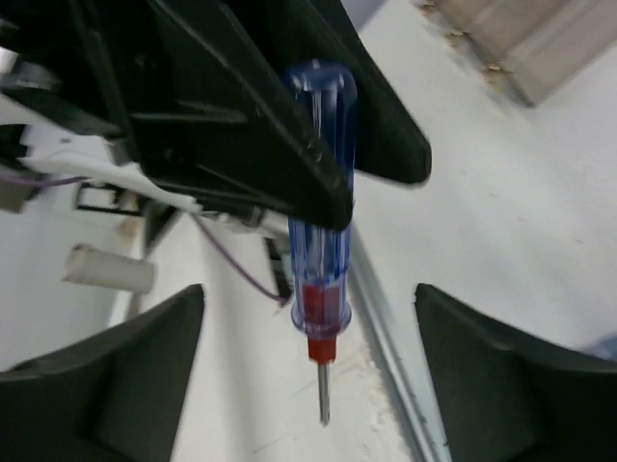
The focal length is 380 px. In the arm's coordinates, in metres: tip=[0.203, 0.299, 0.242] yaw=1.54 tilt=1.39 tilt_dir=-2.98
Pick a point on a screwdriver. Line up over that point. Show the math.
Screwdriver: pixel (320, 261)
Going straight down, the gripper lands at: (529, 357)
Gap right in the picture ≈ 0.024 m (measured in the arm's xy plane; from this camera angle, the point appears left of the landing spot)
Gap up in the picture ≈ 0.001 m
Picture right, in the arm's axes = (cos(yaw), sin(yaw)) = (cos(1.54), sin(1.54)) = (0.031, 1.000)
Picture up, in the arm's axes = (-sin(yaw), cos(yaw)) = (-1.000, 0.031)
Move = gap right × picture right + gap up × picture up = 0.024 × (0.031, 1.000) + 0.001 × (-1.000, 0.031) = (0.000, 0.024) m
Goal = tip + move = (0.203, 0.299) + (0.000, 0.024) = (0.203, 0.323) m
Distance to move = √(0.000² + 0.024²) = 0.024 m
Lined up before moving (within 0.02 m)? 0.024 ≥ 0.02, so no
